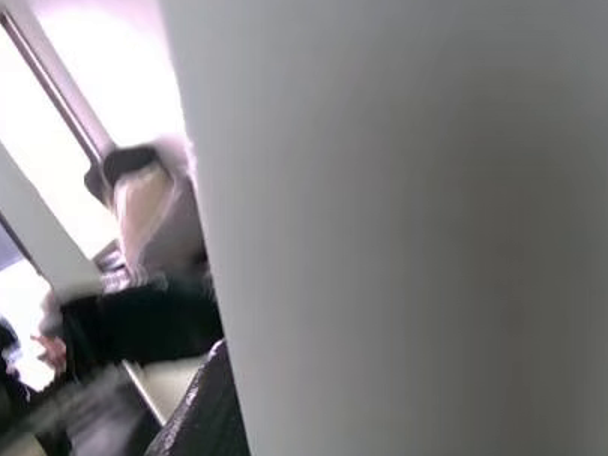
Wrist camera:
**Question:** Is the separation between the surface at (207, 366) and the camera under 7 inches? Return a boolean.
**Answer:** true

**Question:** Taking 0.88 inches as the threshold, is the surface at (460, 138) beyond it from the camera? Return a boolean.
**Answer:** true

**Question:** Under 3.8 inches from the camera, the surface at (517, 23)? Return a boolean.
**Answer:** true

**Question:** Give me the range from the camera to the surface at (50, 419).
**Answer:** 5.9 inches

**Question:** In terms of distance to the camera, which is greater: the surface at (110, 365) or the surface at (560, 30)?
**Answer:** the surface at (110, 365)

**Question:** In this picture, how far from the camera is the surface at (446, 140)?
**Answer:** 2.0 inches

